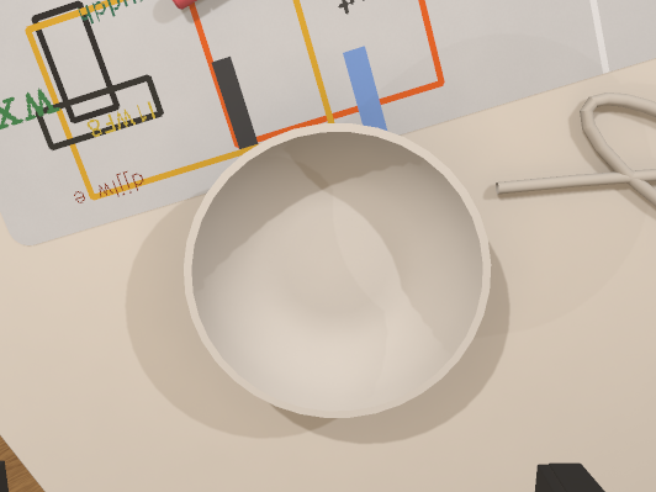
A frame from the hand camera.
### camera to the spot at pixel column 471, row 289 distance pls
Give it in metres. No need to be exact. Tell me briefly.
0.23 m or so.

### I want to know how far the spot at pixel column 641, row 127 is from the camera. Give it in metres. No need to be exact. Tell me briefly.
Approximately 0.24 m.

### Let me know whether the bowl near column 337, row 270 is farther from the camera than 0.53 m. True or false?
false

### Using depth, how far is the bowl near column 337, row 270 from the spot at pixel column 471, row 289? Give it in metres. No need to be exact. Answer in a sentence.
I get 0.05 m.

### In this image, which is closer: the spot at pixel column 133, row 37 or the spot at pixel column 419, row 430? Answer in a sentence.
It's the spot at pixel column 133, row 37.

### What's the distance to the spot at pixel column 545, row 84 from the camera position? Give it in metres. No need to be exact. Tell me briefly.
0.23 m, roughly.

